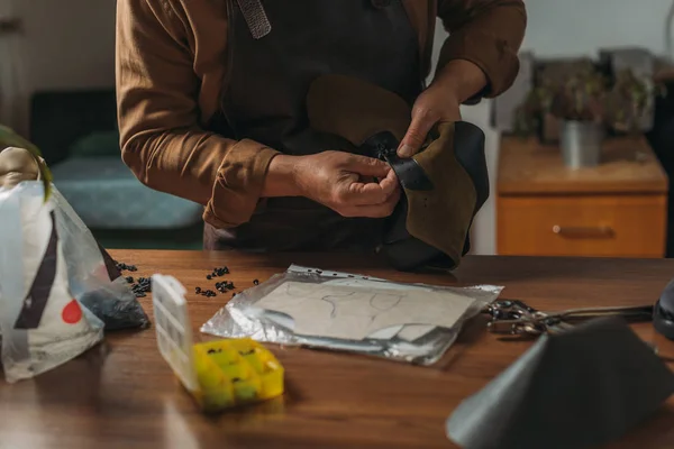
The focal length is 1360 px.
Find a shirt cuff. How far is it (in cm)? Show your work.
Position in the image: (238, 184)
Opposite edges: (218, 228), (258, 143)
Apparent size = √((258 - 218)² + (228 - 143)²) = 94 px
Physical size ≈ 11.6 cm
Distance from the camera = focal length × physical size / apparent size = 1360 × 11.6 / 94 = 167.8 cm
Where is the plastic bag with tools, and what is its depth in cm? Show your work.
Position in the image: (352, 314)
Opposite edges: (217, 312), (491, 301)
Apparent size = √((491 - 217)² + (312 - 301)²) = 274 px
Physical size ≈ 30.0 cm
Distance from the camera = focal length × physical size / apparent size = 1360 × 30.0 / 274 = 148.9 cm
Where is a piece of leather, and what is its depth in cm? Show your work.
Position in the image: (420, 176)
Opposite edges: (335, 75), (467, 250)
Apparent size = √((467 - 335)² + (250 - 75)²) = 219 px
Physical size ≈ 26.4 cm
Distance from the camera = focal length × physical size / apparent size = 1360 × 26.4 / 219 = 163.9 cm
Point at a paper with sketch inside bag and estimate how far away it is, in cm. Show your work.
Position in the image: (361, 309)
Opposite edges: (255, 304), (466, 309)
Apparent size = √((466 - 255)² + (309 - 304)²) = 211 px
Physical size ≈ 23.1 cm
Distance from the camera = focal length × physical size / apparent size = 1360 × 23.1 / 211 = 148.9 cm
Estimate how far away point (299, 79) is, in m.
1.756
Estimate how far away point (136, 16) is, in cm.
168.1
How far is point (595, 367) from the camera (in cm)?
124.8
